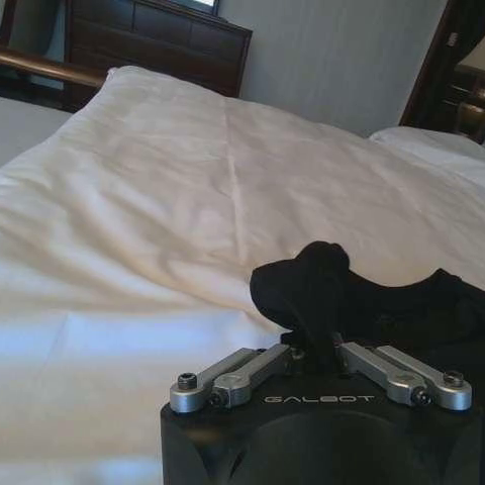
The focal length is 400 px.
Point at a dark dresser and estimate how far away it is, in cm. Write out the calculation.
Position in the image: (161, 35)
Opposite edges: (66, 20), (246, 58)
Span in the image = √((246 − 66)² + (58 − 20)²) = 184 px
Actual span ≈ 113.2 cm
Distance from the camera = focal length × actual span ÷ span in the image = 400 × 113.2 ÷ 184 = 246.1 cm
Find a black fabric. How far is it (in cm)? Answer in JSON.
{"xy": [442, 320], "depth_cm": 38.5}
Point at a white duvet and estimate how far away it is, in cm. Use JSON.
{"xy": [114, 243], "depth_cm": 39.0}
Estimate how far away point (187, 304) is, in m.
0.308
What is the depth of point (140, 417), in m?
0.223
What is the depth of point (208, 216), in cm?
48.1
